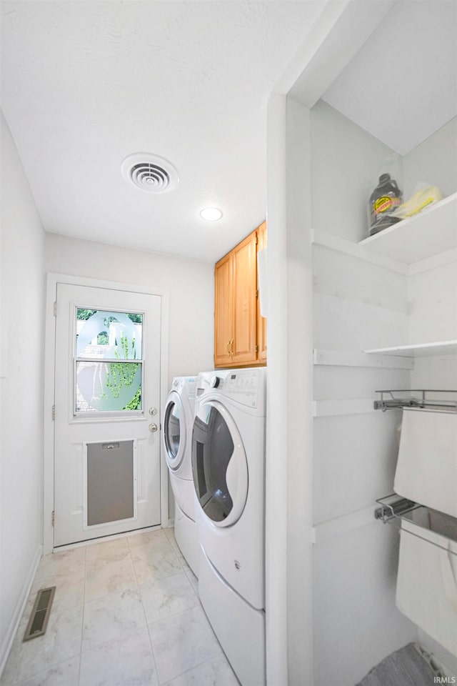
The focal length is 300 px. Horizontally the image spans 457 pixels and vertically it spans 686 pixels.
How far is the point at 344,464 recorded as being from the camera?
107 centimetres

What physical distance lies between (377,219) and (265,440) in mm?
937

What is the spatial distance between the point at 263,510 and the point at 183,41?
1626 mm

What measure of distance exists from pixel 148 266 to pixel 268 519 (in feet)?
7.11

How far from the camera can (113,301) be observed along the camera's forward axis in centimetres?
240

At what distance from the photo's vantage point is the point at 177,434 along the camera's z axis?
2012 mm

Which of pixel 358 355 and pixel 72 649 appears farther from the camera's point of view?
pixel 72 649

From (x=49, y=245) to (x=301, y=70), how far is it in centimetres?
205

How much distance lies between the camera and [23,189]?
61.5 inches

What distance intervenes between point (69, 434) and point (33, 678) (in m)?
1.28

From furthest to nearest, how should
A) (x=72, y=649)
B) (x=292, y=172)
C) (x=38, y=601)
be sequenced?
(x=38, y=601) → (x=72, y=649) → (x=292, y=172)

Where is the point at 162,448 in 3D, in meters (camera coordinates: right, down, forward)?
(-0.55, 0.88, 2.48)

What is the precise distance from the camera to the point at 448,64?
101 cm

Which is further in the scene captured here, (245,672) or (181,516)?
(181,516)

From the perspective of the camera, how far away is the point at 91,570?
6.18 ft

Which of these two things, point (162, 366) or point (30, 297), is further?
point (162, 366)

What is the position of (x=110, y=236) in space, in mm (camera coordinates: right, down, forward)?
(-926, -831, 2312)

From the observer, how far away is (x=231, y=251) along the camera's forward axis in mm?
2488

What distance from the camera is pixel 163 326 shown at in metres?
2.56

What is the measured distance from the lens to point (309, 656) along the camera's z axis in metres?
0.95

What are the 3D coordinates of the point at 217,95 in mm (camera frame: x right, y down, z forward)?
(-43, -956, 1140)

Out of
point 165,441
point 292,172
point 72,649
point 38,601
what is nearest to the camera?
point 292,172

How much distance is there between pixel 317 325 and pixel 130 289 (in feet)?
6.06
